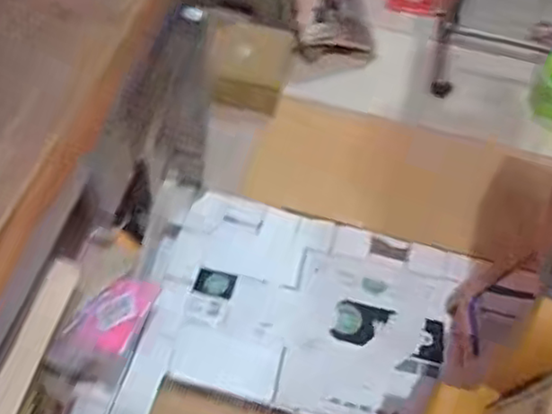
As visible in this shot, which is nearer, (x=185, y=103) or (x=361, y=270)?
(x=185, y=103)

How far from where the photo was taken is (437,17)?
2109 mm

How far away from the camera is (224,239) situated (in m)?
1.628

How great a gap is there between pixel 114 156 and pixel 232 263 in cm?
70.7

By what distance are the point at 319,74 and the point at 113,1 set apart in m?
1.099

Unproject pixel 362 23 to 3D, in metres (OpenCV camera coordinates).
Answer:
(0.265, -0.564, 2.010)

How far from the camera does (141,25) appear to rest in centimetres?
88.8

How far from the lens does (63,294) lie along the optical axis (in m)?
0.871

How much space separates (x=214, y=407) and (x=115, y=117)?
2.655ft

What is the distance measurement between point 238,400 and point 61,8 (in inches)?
36.06

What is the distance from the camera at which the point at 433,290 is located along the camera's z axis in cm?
160.3

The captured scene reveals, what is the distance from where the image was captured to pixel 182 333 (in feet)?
4.931

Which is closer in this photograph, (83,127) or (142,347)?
(83,127)

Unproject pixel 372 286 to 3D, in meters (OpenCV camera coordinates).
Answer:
(0.241, 0.199, 1.612)

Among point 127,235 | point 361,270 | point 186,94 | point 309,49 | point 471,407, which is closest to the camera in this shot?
point 471,407

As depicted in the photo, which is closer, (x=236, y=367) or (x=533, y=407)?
(x=533, y=407)

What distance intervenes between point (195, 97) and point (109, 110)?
0.616m

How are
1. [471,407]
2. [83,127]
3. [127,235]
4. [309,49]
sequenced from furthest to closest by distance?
[309,49], [127,235], [471,407], [83,127]

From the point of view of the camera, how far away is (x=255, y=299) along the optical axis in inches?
61.38

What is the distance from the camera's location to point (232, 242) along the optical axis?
162.8 cm

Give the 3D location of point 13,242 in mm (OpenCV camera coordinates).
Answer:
(-289, 40, 703)

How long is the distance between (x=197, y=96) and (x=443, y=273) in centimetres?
75.7

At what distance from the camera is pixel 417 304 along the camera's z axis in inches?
61.90
